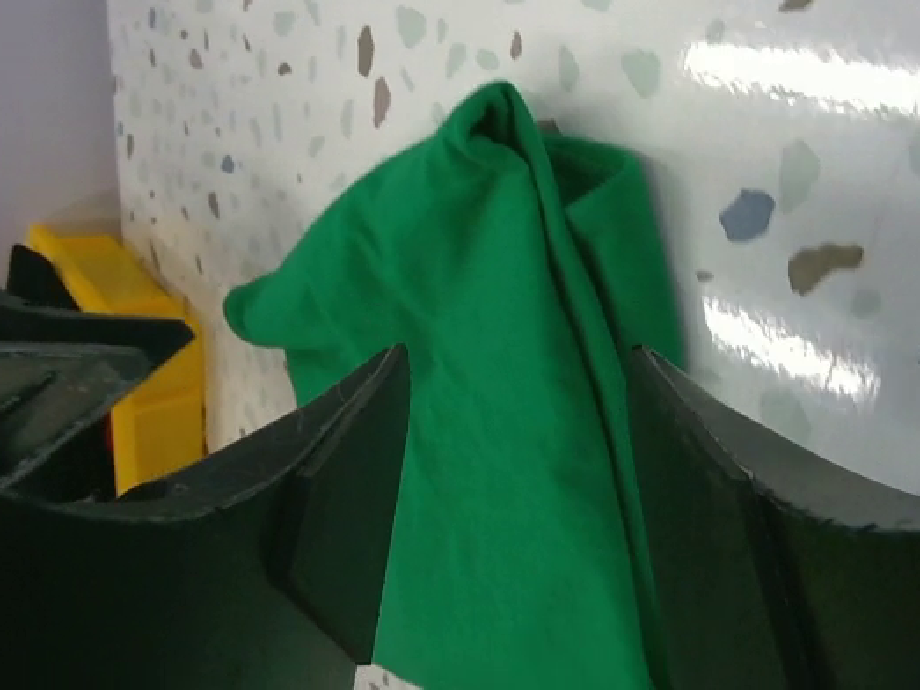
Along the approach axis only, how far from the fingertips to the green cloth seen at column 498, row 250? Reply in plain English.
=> The approach-axis offset between the TCP and the green cloth seen at column 498, row 250 is 51 mm.
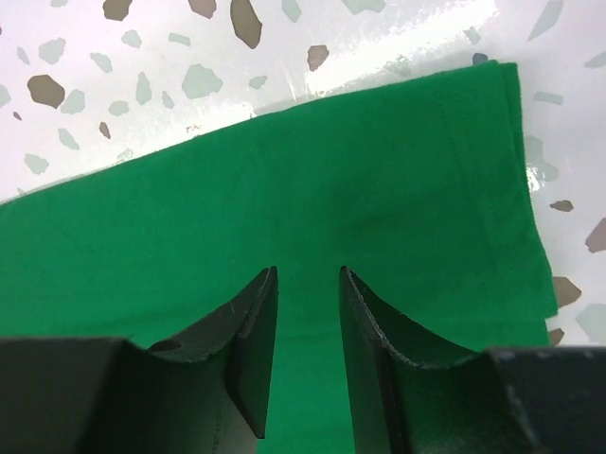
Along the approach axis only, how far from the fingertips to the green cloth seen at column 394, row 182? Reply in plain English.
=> The approach-axis offset between the TCP and the green cloth seen at column 394, row 182 is 40 mm.
